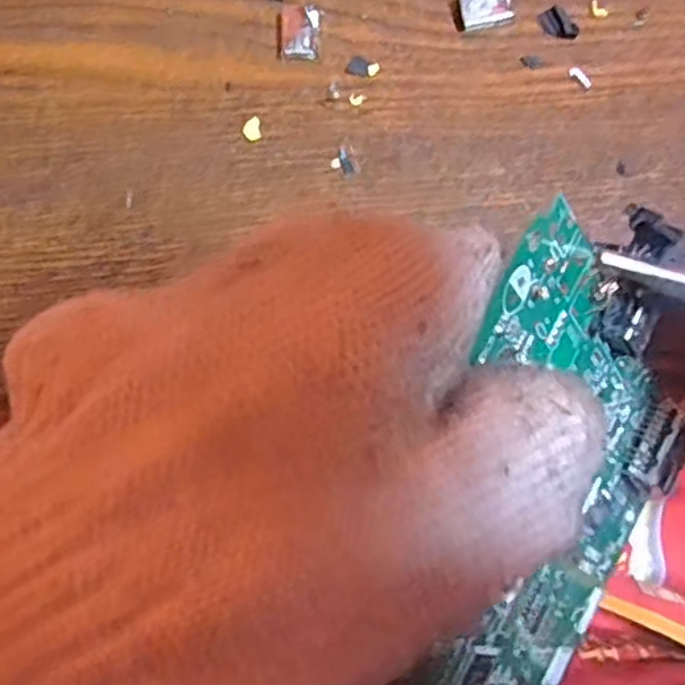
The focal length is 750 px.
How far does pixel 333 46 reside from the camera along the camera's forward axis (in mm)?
286

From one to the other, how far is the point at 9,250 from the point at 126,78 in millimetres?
79

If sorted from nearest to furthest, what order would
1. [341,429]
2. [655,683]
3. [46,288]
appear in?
[341,429], [46,288], [655,683]

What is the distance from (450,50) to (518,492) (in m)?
0.23

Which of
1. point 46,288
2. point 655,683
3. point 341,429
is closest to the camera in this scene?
point 341,429

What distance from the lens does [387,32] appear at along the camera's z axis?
0.29 metres

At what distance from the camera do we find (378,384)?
0.10 meters

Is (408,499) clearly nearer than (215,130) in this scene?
Yes

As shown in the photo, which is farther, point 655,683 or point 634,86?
point 655,683

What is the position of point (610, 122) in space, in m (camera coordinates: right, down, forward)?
(0.099, -0.082, 0.281)

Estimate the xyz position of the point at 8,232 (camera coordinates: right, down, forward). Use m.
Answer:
(-0.124, -0.040, 0.272)

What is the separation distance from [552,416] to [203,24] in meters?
0.24

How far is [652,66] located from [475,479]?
0.802ft

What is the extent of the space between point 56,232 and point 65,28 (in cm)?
8.4

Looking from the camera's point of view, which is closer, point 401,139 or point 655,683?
point 401,139

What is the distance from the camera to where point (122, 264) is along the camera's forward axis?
271 millimetres

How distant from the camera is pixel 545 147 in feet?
0.92

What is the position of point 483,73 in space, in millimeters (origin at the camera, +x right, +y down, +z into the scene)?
(54, -102, 286)

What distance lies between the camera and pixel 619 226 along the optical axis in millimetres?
274

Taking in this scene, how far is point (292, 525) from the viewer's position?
0.290 feet

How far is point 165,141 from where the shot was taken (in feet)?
0.91

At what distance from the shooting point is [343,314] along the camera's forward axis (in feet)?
0.33

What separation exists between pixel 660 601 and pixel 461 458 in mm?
313
